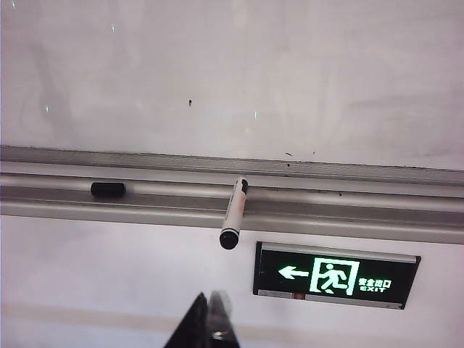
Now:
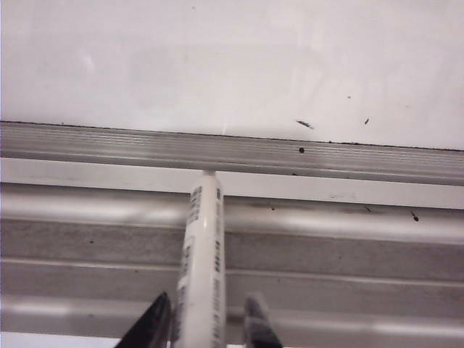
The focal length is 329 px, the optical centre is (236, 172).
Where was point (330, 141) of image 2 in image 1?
[299, 161]
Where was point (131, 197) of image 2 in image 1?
[214, 186]
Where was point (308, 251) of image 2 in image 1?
[290, 207]
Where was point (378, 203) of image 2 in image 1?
[324, 189]
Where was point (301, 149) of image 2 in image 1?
[288, 165]
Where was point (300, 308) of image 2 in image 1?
[283, 221]
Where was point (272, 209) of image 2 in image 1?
[276, 191]
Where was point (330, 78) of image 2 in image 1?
[296, 136]
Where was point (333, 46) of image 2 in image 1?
[295, 125]
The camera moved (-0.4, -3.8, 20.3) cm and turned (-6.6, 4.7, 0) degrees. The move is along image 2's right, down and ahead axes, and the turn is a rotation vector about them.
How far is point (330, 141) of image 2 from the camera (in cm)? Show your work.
Match in image 1: (299, 161)
Lens distortion: small
Without the rotation = (299, 161) rotated by (6.6, -4.7, 0) degrees = (272, 123)
Parallax in x = 272 - 330 = -58 px
Pixels from centre = 272 - 236 = 36 px
Depth = (focal length × move right - pixels from centre × move ahead) / parallax = (329 × (-0.4) - 36 × 20.3) / (-58) = (-131.6 - 730.8) / (-58) = -862.4 / (-58) = 14.9 cm
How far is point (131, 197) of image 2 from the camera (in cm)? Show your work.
Match in image 1: (214, 186)
Lens distortion: small
Without the rotation = (214, 186) rotated by (6.6, -4.7, 0) degrees = (187, 148)
Parallax in x = 187 - 131 = 56 px
Pixels from centre = 187 - 236 = -49 px
Depth = (focal length × move right - pixels from centre × move ahead) / parallax = (329 × (-0.4) - (-49) × 20.3) / 56 = (-131.6 - (-994.7)) / 56 = 863.1 / 56 = 15.4 cm
